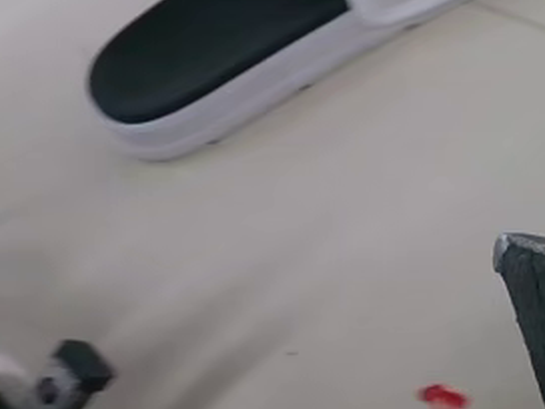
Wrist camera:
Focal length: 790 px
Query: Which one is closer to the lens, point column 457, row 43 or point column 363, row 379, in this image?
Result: Point column 363, row 379.
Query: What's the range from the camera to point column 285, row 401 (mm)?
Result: 240 mm.
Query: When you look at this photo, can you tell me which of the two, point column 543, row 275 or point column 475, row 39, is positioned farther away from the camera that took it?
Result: Point column 475, row 39.
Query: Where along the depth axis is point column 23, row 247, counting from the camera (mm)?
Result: 325 mm.
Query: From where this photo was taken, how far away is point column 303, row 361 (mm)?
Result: 247 mm.
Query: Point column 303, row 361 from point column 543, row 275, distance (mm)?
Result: 157 mm.
